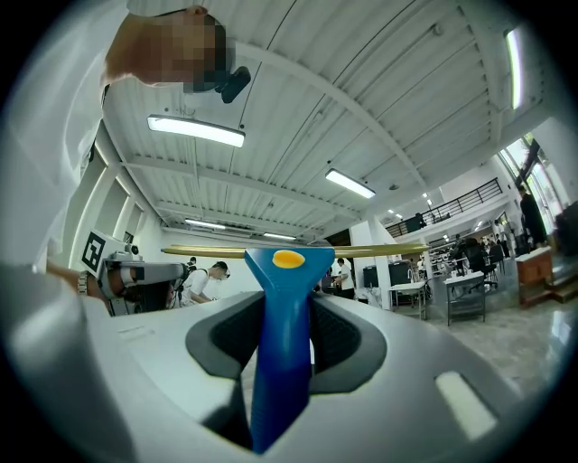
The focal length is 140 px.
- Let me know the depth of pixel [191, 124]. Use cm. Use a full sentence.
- The range from the camera to pixel [191, 124] is 108.7 centimeters.
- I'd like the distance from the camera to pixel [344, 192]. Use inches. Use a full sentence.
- The depth of pixel [344, 192] is 115.1 inches.
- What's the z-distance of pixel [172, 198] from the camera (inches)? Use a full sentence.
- The depth of pixel [172, 198] is 119.1 inches.
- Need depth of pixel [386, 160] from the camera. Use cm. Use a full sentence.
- Measured from the camera, pixel [386, 160] is 195.5 centimeters away.
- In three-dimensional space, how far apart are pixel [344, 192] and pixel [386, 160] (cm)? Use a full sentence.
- The distance separating pixel [344, 192] and pixel [386, 160] is roughly 112.1 centimeters.
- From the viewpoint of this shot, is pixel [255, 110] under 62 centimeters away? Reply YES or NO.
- NO.
